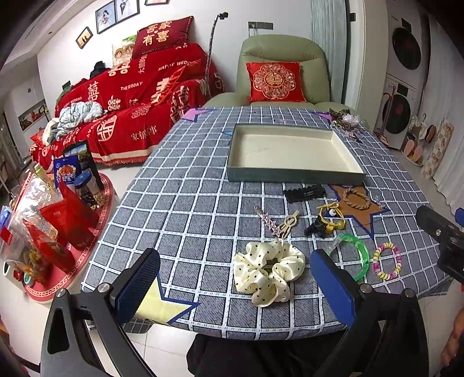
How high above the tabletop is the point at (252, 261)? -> 2.9 centimeters.
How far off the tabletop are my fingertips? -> 10.7 centimeters.
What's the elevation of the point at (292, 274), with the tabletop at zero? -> 2.4 centimeters.
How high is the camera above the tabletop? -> 22.5 centimeters.
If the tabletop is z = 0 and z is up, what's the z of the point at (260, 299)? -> 2.6 centimeters.
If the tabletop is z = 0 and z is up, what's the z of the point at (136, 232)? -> 0.0 centimeters.
